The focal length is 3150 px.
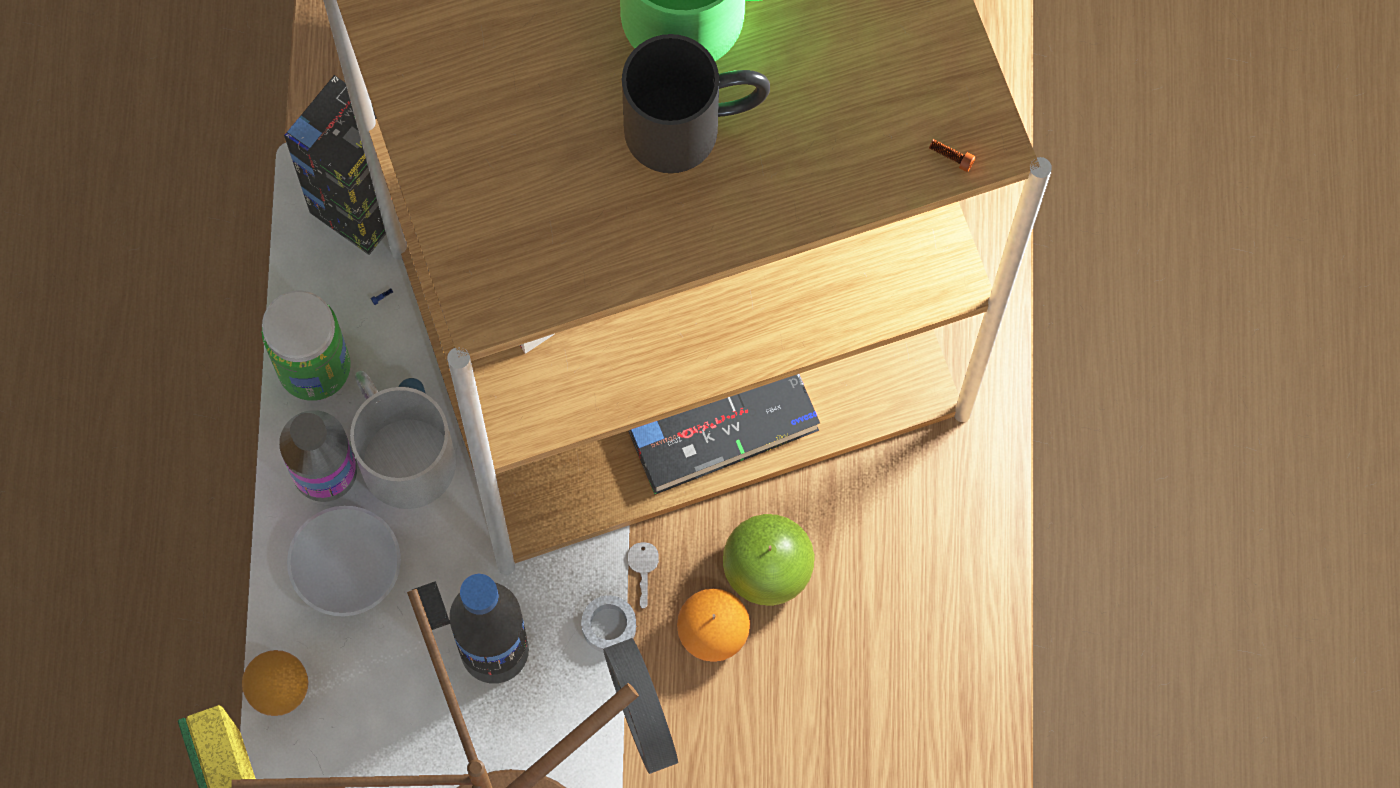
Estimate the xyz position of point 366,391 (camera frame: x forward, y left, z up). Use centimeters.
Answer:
(273.3, 29.0, 0.2)

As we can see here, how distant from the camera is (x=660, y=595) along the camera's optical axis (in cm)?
277.0

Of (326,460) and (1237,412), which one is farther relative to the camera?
(1237,412)

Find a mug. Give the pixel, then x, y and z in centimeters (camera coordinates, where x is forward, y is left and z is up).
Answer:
[678,101], at (221.9, 1.5, 20.6)

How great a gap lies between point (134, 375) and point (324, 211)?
96.9 centimetres

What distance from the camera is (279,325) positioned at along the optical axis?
8.861 ft

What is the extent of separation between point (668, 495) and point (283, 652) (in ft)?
1.191

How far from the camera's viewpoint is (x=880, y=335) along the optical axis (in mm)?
2499

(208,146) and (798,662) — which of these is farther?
(208,146)

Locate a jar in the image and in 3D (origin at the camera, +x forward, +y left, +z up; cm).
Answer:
(305, 345), at (269.6, 33.8, 4.2)

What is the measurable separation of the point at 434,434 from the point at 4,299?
112.2 cm

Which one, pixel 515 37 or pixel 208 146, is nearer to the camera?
pixel 515 37

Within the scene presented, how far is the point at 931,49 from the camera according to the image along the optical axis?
2.236m

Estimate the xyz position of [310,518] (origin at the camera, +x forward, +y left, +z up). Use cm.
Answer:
(275.9, 34.2, -10.9)

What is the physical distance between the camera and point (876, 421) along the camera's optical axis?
9.181ft

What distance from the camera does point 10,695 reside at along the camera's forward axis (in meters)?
3.613

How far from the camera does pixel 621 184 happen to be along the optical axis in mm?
2206

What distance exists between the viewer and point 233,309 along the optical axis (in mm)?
3745

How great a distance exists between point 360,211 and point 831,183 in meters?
0.669
